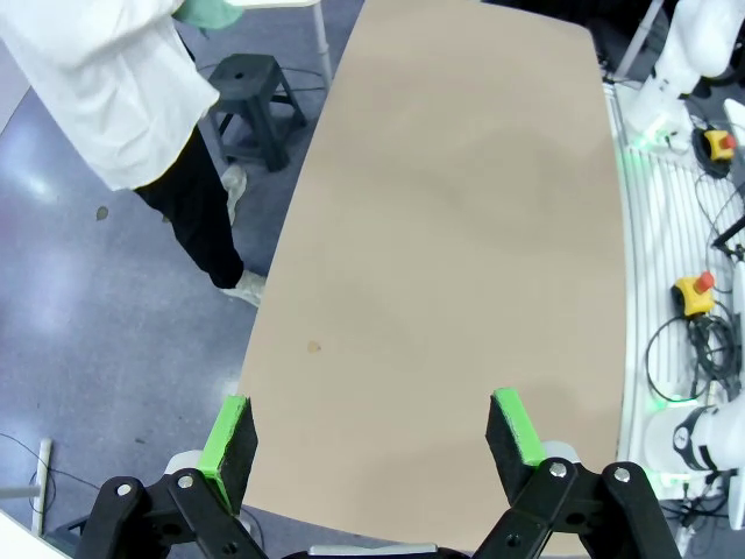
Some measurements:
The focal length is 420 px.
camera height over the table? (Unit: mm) 621
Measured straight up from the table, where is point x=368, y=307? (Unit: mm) 0
